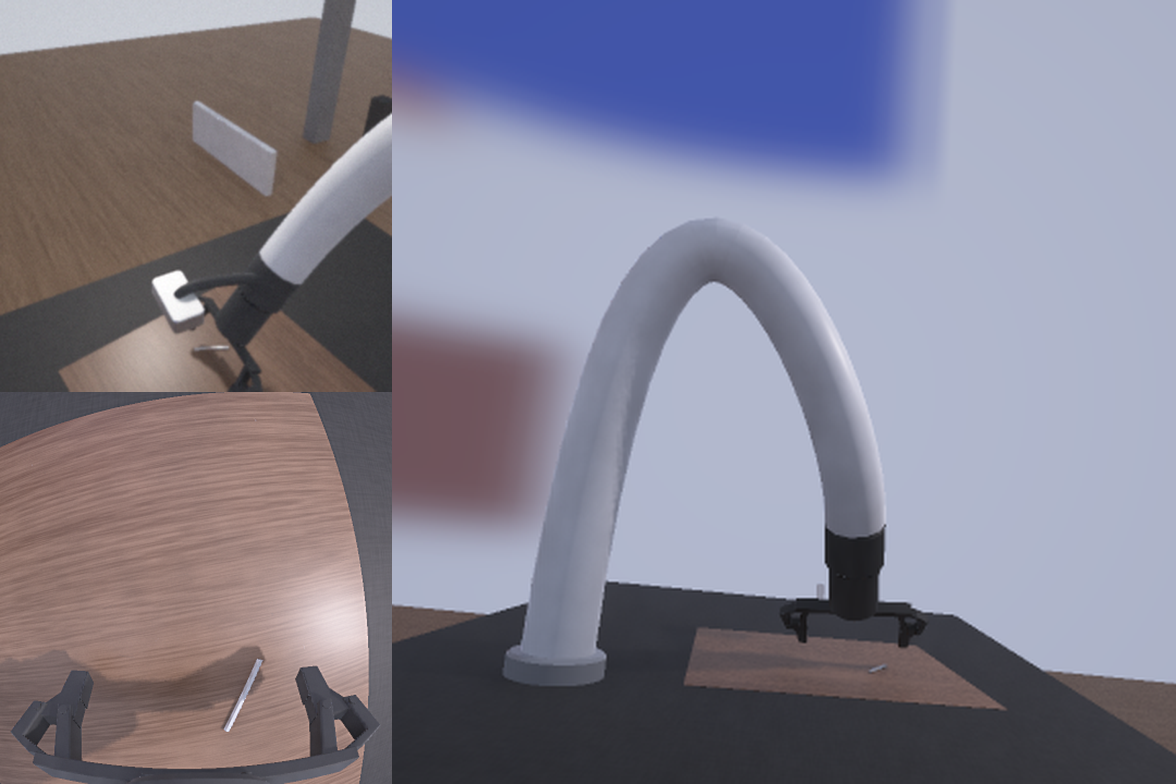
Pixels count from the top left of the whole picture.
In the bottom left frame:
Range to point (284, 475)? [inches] 6.0
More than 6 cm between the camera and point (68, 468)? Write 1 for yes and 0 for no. 1
